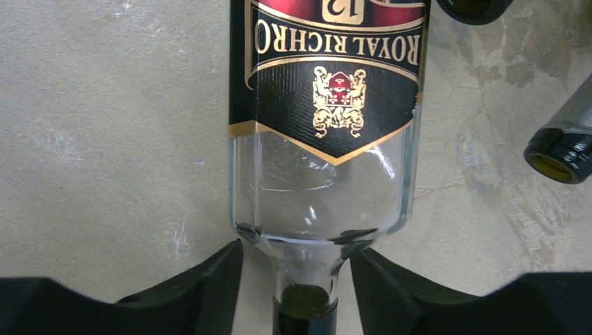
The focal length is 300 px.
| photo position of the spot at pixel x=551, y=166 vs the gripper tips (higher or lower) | higher |
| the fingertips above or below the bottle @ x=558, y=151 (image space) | below |
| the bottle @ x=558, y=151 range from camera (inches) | 5.4 |
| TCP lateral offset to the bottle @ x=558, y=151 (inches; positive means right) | 4.7 |
